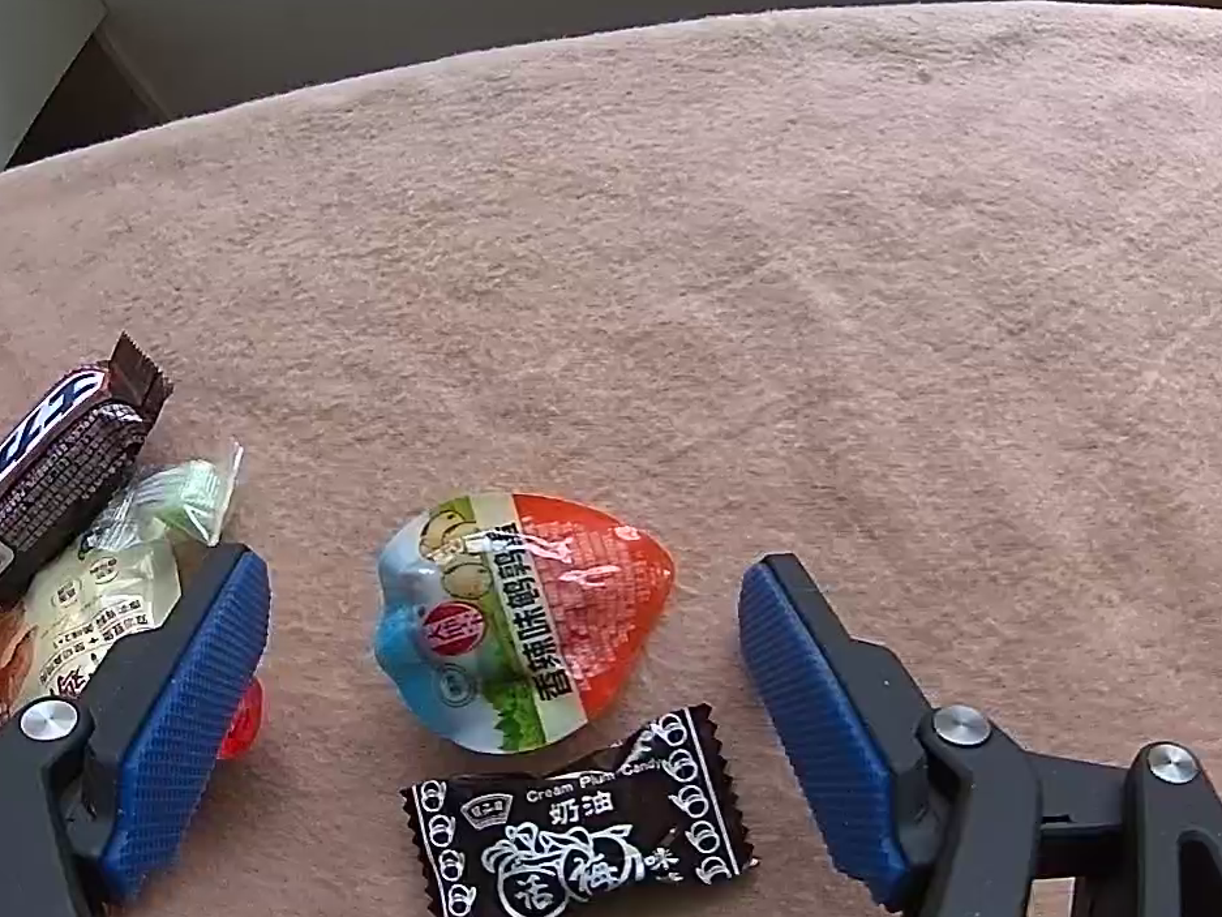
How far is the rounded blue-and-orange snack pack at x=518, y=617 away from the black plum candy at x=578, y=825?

3.3 cm.

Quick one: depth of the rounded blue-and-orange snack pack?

11.5 cm.

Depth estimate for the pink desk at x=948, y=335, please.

13.3 cm.

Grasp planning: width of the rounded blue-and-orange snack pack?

4.3 cm.

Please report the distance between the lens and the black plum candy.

10.2 cm.

